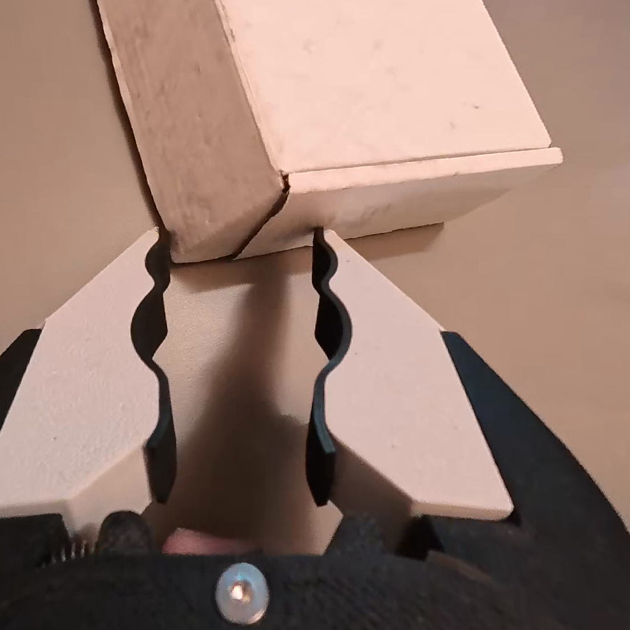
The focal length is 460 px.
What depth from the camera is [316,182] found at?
0.382 feet

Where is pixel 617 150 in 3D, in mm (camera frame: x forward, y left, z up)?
(284, -165, 96)

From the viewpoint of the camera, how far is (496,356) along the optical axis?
0.205 metres

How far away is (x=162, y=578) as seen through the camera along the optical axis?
5.1cm

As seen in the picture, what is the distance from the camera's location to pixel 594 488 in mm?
74

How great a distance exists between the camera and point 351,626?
5.2 cm

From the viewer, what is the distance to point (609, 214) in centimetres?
26.4

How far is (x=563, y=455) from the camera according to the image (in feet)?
0.256

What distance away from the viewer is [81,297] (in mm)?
93

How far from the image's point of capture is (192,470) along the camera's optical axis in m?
0.139
